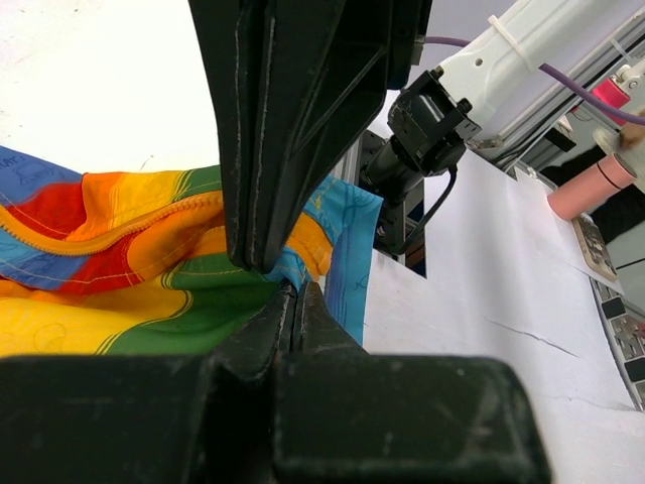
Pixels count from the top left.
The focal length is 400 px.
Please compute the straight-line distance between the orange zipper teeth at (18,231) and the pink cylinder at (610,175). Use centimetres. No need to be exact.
86 cm.
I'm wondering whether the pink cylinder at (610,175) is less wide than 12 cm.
Yes.
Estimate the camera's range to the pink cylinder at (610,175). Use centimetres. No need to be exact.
70 cm.
